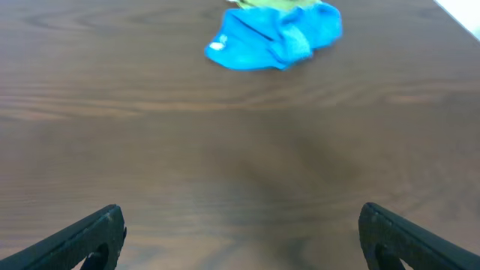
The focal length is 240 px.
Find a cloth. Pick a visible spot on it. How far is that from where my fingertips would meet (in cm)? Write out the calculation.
Where the fingertips would meet: at (237, 223), depth: about 9.5 cm
Cloth: at (267, 37), depth: about 40.5 cm
Forward = object depth - fingertip depth = 40.5 - 9.5 = 31.0 cm
Right of the fingertips: about 5.0 cm
Down from the fingertips: about -19.5 cm
Distance = sqrt(forward^2 + right^2 + down^2) = sqrt(31.0^2 + 5.0^2 + (-19.5)^2) = 37.0 cm
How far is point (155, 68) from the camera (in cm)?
40.0
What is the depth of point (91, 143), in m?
0.314
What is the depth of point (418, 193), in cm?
29.7
